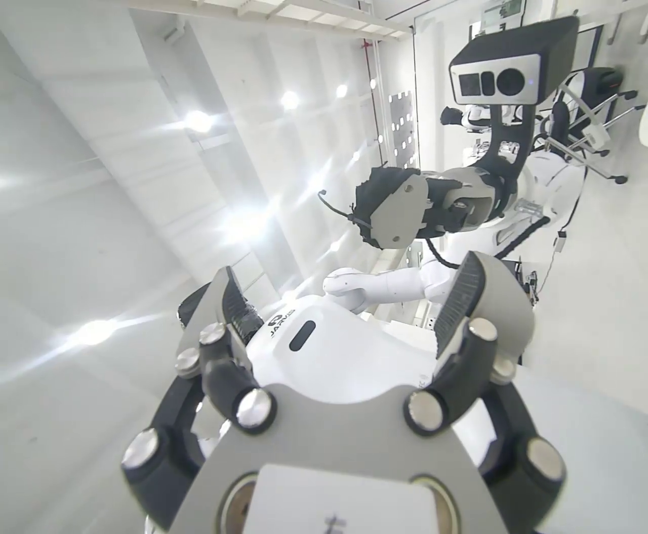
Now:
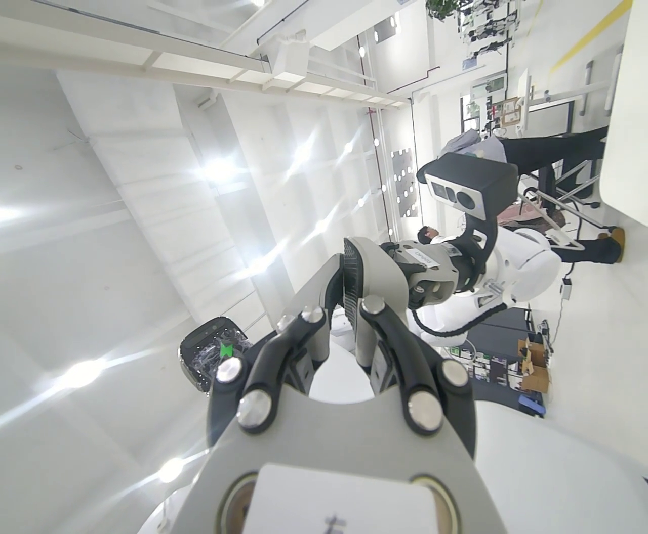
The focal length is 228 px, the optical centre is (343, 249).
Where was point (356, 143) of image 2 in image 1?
[350, 85]
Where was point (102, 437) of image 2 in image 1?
[124, 386]
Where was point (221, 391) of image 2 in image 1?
on the gripper
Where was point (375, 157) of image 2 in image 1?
[372, 102]
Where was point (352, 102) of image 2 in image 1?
[344, 32]
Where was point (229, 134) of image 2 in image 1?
[205, 75]
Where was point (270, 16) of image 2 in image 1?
out of view
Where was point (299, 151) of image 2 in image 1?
[287, 97]
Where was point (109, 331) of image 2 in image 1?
[112, 293]
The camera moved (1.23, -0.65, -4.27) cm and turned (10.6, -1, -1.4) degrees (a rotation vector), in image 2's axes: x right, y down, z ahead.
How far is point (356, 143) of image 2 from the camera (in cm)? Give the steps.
In image 1: (350, 85)
Lens distortion: small
With the camera's turn undone = (350, 85) rotated by (-10.6, 1, 1.4) degrees = (356, 142)
Shift in y = 142 − 143 = -1 px, too small to triangulate
Estimated depth ≈ 690.3 cm
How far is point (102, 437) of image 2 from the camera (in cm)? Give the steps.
In image 1: (124, 386)
Lens distortion: small
With the camera's turn undone = (124, 386) rotated by (-10.6, 1, 1.4) degrees = (97, 442)
Shift in x = 97 − 102 = -5 px, too small to triangulate
Estimated depth ≈ 358.6 cm
